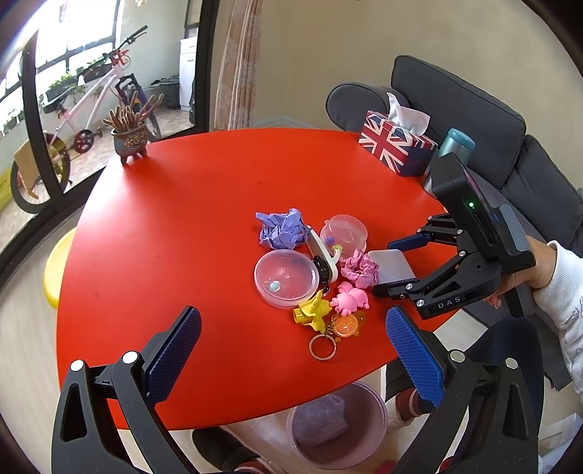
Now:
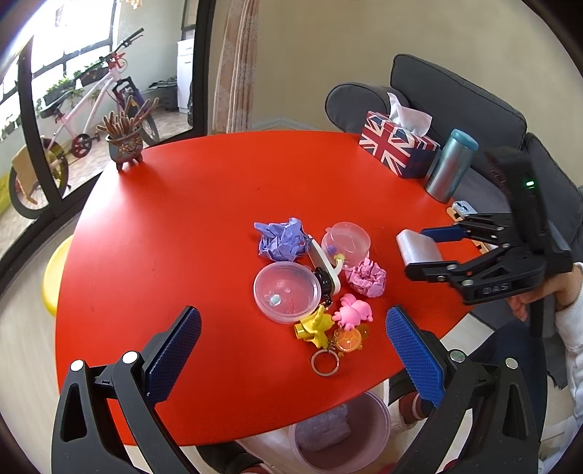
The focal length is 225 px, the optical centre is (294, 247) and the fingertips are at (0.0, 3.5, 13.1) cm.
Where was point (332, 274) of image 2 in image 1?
[330, 263]
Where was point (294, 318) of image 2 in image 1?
[293, 302]
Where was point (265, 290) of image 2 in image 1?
[265, 277]
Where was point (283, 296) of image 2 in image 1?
[282, 282]
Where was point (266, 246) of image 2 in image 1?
[267, 235]
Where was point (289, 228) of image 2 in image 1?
[289, 218]
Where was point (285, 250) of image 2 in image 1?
[285, 238]
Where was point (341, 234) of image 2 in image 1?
[340, 226]
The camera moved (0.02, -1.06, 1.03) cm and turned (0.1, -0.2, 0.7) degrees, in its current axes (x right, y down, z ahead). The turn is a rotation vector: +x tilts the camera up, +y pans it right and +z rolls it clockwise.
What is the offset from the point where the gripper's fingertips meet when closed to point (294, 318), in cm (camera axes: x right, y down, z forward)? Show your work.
Same point in image 1: (293, 302)
Lens distortion: small
Without the rotation = (293, 302) rotated by (-0.1, 0.2, -0.7) degrees = (294, 302)
Shift in y = 302 - 318 = -16 px
Pixels from centre = 302 - 247 = 55 px
Depth = (focal length * move down - pixels from centre * move ahead) / shift = (225 * (-1.06) - 55 * 1.03) / (-16) = (-238.5 - 56.65) / (-16) = -295.15 / (-16) = 18.4 cm
Right of the camera ~ 0.0 cm
Down from the camera ~ 6.0 cm
Offset = (right, down, depth) - fingertips = (0.0, 6.0, 18.4) - (0.0, 3.5, 13.1) = (0.0, 2.5, 5.3) cm
Between the fingers? no
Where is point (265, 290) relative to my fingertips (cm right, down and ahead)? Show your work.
Same point in image 1: (265, 277)
Lens distortion: too large to triangulate
Depth ~ 20.6 cm
Right of the camera ~ -2.7 cm
Down from the camera ~ 4.1 cm
Offset = (right, down, depth) - fingertips = (-2.7, 4.1, 20.6) - (0.0, 3.5, 13.1) = (-2.7, 0.6, 7.5) cm
Between the fingers? no
